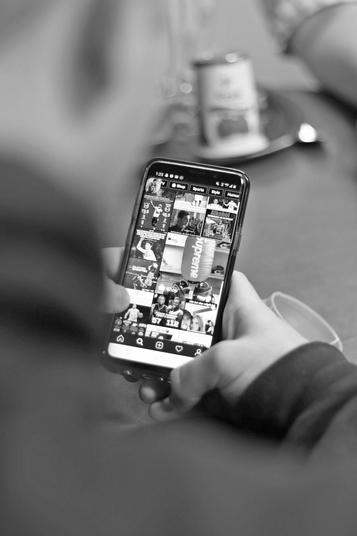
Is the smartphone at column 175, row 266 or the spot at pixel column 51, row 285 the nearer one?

The spot at pixel column 51, row 285

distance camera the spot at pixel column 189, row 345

45.7cm

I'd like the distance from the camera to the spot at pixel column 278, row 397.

38.7cm

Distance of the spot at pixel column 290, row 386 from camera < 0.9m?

Yes

